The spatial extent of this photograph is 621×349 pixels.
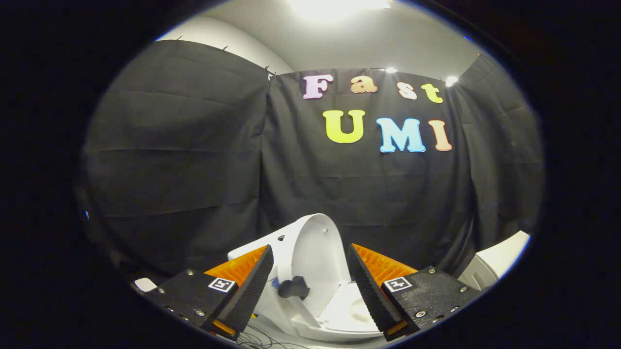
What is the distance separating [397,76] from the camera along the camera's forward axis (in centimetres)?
95.0

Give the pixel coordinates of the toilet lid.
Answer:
(310,247)

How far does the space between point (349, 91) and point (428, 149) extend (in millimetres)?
788

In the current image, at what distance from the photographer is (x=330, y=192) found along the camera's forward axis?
109.2 centimetres

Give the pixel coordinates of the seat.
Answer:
(351,309)

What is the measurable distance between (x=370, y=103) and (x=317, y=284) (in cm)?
128.9

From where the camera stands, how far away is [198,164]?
65.7cm

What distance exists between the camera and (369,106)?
1.021 metres

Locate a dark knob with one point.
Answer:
[293, 289]

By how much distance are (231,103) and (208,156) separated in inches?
16.53

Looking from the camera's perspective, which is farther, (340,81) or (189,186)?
(340,81)

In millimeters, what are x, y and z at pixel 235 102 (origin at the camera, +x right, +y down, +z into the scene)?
(-519, -561, 810)

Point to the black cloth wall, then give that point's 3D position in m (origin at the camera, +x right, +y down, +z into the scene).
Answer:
(193, 160), at (-0.629, -0.099, 0.625)

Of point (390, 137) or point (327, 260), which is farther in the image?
point (390, 137)

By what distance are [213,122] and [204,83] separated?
0.980ft

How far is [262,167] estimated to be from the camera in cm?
110.3

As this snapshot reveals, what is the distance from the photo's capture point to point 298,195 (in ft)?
3.672

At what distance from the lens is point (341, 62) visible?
68.03 inches

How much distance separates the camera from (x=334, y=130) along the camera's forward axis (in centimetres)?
107.3

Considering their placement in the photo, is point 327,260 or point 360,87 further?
point 360,87

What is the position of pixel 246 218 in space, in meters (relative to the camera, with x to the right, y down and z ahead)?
(-0.478, 0.334, 0.987)
